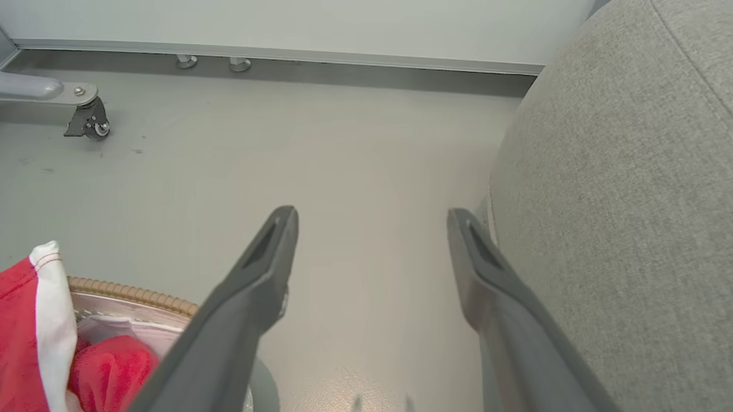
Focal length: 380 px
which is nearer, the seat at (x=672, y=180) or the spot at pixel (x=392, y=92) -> seat at (x=672, y=180)
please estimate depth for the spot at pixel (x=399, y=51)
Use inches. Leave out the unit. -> 22.3
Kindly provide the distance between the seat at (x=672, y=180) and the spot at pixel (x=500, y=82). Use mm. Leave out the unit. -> 545
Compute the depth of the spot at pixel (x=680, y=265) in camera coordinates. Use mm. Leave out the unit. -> 157
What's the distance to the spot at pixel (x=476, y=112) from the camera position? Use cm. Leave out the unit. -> 61.8
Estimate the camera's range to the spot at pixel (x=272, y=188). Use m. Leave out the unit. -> 0.534
